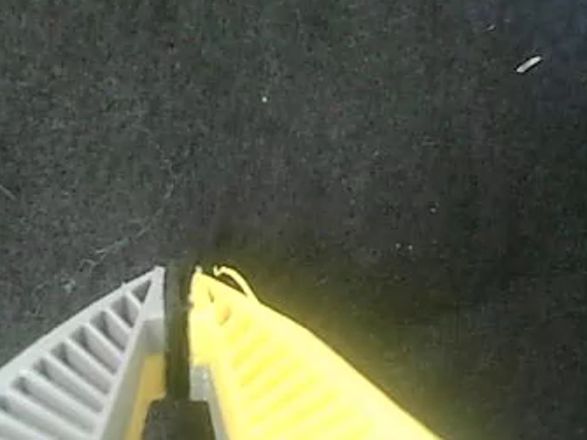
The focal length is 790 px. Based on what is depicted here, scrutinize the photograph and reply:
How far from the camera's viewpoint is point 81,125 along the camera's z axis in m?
0.086

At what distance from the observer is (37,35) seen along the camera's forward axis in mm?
85

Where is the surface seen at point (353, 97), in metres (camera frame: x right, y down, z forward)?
(0.007, -0.014, 0.087)

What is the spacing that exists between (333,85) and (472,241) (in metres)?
0.023

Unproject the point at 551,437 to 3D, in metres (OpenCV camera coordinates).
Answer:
(0.029, 0.024, 0.091)

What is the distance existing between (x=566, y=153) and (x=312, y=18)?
3.2 cm

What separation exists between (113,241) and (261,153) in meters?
0.019

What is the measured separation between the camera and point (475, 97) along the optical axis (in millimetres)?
87

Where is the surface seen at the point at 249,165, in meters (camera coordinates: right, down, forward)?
(-0.005, -0.006, 0.087)

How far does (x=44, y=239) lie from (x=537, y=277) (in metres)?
0.055

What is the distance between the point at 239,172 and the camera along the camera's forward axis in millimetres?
87

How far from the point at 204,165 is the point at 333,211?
0.60 inches

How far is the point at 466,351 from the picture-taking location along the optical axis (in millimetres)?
90

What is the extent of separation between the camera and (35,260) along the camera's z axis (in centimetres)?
8.8

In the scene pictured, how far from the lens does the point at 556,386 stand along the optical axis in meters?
0.090

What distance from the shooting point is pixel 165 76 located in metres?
0.086

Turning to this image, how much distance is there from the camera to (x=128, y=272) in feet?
0.287

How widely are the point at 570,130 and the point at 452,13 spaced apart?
0.018 meters
